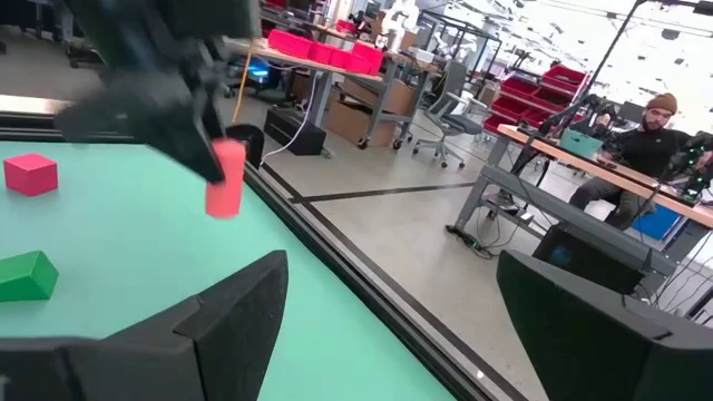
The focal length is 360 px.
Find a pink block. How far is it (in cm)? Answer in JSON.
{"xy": [30, 168], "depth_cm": 33.0}
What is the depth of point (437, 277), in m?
2.053
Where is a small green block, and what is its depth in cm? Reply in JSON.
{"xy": [28, 272], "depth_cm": 24.7}
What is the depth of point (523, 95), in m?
4.873
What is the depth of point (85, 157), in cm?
42.0
